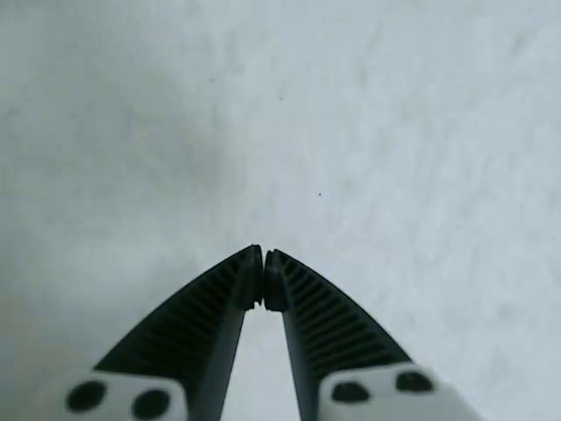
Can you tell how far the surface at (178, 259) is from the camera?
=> approx. 17.5 centimetres
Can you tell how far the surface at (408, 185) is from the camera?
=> approx. 17.3 centimetres
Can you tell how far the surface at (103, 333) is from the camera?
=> approx. 17.9 centimetres
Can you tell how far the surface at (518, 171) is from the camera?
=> approx. 17.3 centimetres
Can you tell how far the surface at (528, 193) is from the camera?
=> approx. 17.4 centimetres
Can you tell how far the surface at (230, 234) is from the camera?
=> approx. 17.4 centimetres
